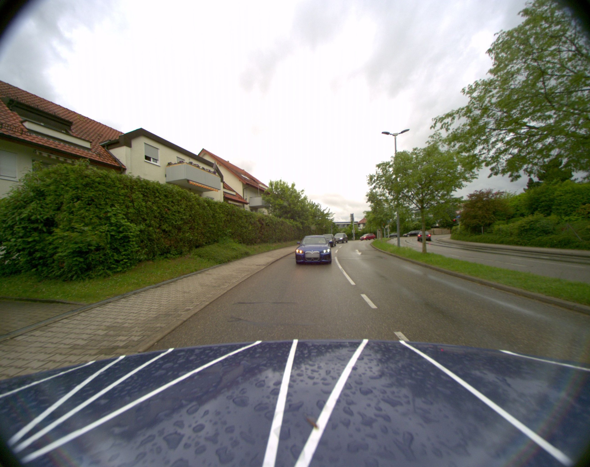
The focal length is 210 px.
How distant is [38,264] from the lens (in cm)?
603

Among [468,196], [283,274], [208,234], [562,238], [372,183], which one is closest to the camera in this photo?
[283,274]

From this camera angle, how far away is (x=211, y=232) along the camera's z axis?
11.9 metres

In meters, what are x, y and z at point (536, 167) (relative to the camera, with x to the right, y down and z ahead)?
(5.83, -1.65, 5.02)

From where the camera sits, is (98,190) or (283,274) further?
(283,274)

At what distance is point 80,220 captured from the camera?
567 cm

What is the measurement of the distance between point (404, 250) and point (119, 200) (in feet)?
50.2

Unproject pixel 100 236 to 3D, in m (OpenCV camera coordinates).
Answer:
(-5.51, 0.02, 5.83)

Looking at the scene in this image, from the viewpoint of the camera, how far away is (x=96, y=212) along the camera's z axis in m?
6.00

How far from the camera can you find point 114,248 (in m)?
6.26

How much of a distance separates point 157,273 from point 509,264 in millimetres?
14941

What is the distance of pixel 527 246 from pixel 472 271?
14.7 m

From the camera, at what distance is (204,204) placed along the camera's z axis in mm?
11532

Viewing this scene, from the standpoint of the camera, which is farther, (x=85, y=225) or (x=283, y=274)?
(x=283, y=274)

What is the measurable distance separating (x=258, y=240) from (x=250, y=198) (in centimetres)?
1412

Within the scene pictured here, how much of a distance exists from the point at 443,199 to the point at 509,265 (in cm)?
424

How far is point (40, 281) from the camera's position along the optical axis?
20.4ft

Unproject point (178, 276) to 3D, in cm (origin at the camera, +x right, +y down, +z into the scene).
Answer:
(-437, 149, 767)

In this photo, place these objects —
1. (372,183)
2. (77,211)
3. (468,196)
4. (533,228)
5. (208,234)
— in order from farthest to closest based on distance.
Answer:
1. (468,196)
2. (533,228)
3. (372,183)
4. (208,234)
5. (77,211)

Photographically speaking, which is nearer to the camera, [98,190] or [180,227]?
[98,190]

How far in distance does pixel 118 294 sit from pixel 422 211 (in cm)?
1289

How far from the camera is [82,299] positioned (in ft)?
16.5

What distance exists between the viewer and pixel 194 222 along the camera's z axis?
10.2 m
